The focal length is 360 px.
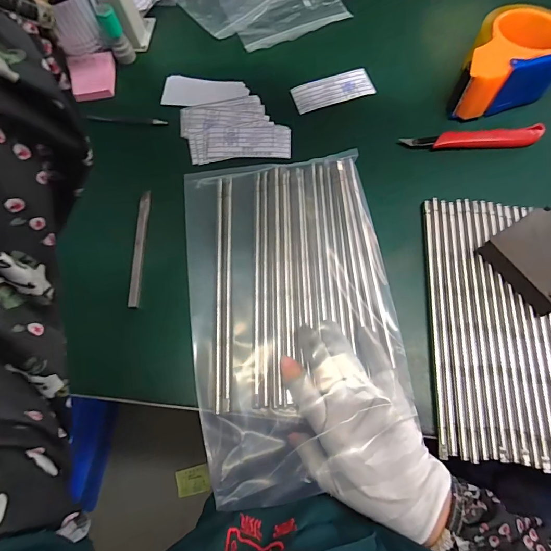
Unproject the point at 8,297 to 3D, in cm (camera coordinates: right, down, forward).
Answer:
(-12.0, 1.0, 16.3)

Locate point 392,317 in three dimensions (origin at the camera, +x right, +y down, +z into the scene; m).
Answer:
(0.108, 0.039, 0.335)

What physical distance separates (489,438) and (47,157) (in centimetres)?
37.2

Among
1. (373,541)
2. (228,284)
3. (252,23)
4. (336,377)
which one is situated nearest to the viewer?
(373,541)

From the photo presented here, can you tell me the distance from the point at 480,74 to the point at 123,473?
1.190m

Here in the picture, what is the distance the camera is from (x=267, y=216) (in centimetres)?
38.4

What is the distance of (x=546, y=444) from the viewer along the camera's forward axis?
0.982 feet

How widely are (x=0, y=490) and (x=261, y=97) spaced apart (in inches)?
17.33

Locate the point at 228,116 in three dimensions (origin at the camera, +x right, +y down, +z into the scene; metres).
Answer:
(-0.056, -0.191, 0.433)

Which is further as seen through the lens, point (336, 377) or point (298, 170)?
point (298, 170)

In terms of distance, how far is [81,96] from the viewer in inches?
17.10

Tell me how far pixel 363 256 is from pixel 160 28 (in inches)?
16.64

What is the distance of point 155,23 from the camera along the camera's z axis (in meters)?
0.498

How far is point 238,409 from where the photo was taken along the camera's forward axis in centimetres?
32.3

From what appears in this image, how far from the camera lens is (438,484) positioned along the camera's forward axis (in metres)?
0.281

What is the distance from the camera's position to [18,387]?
0.587 ft

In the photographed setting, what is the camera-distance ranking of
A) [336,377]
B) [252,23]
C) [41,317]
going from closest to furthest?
[41,317] → [336,377] → [252,23]

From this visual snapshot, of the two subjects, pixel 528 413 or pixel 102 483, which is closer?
pixel 528 413

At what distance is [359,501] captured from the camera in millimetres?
278

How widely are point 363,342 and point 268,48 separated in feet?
1.300

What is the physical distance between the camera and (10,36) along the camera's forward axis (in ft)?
0.439

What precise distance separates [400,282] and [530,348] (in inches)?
4.96

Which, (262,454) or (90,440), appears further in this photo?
(90,440)
